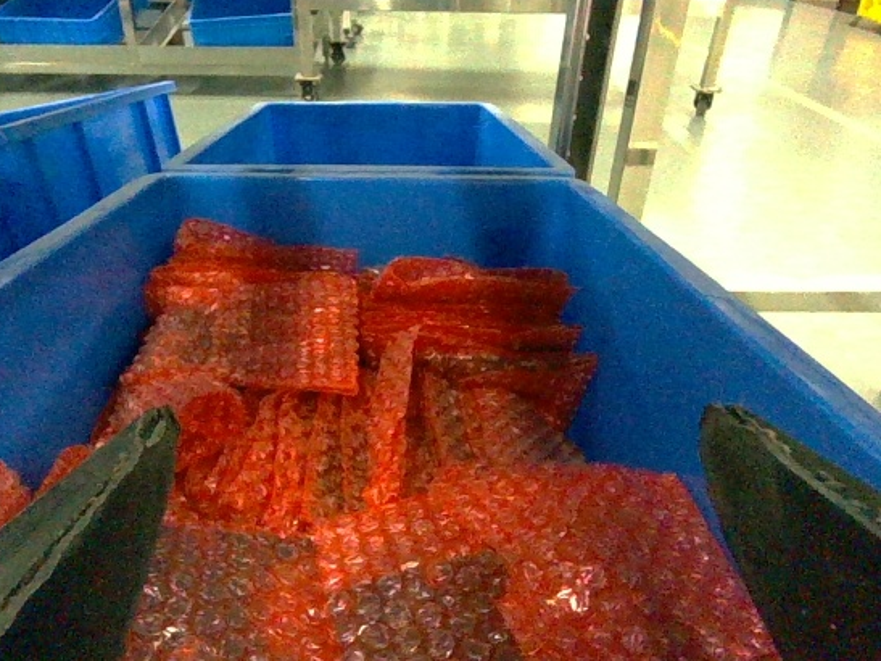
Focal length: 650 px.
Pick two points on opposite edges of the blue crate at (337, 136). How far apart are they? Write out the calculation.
Real span ≈ 35.5 cm
Opposite edges: (213, 134), (539, 140)
Span in pixels = √((539 - 213)² + (140 - 134)²) = 326 px
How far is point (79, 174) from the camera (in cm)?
68.5
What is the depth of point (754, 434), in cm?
9.1
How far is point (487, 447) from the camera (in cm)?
35.1
